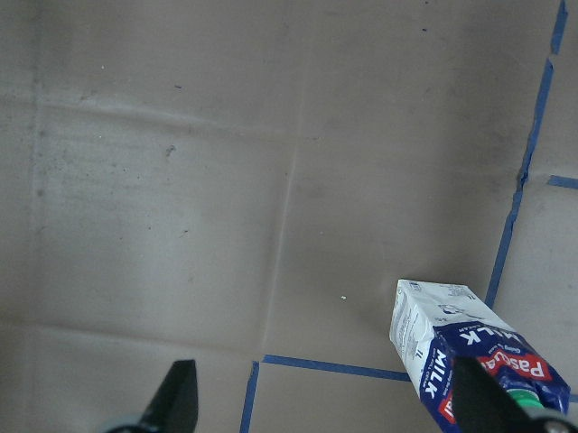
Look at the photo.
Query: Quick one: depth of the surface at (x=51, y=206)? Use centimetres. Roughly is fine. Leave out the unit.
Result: 42
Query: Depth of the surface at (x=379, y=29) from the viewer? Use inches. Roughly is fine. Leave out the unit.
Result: 15
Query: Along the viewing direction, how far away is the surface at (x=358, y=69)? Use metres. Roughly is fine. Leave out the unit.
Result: 0.40
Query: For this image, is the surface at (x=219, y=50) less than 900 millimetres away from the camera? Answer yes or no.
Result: yes
